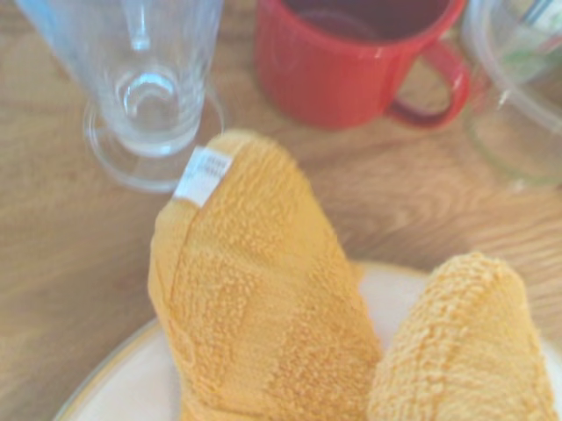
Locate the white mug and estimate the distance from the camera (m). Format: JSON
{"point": null, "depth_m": null}

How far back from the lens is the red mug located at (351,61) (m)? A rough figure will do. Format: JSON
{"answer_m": 0.22}

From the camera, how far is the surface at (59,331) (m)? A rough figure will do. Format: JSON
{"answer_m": 0.23}

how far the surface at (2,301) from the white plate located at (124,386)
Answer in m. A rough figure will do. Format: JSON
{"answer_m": 0.07}

